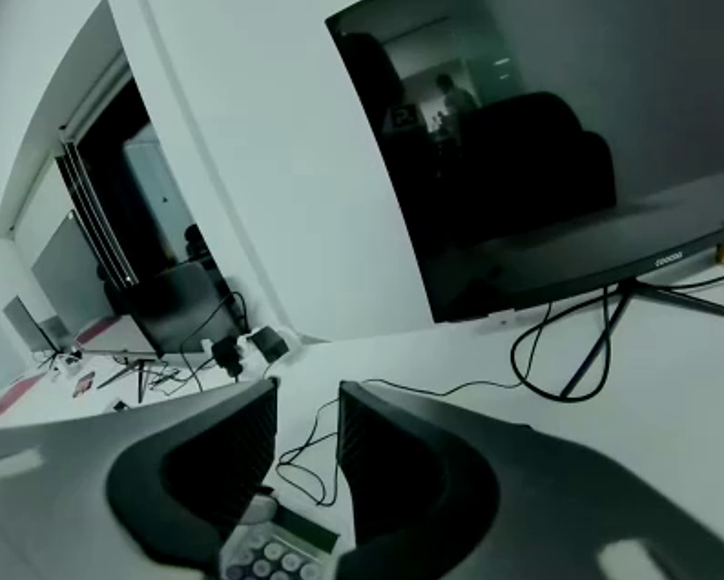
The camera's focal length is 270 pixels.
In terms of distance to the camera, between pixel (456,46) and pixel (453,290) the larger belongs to pixel (453,290).
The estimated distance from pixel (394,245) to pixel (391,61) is 14.1 in.
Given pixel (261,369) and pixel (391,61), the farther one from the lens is pixel (261,369).
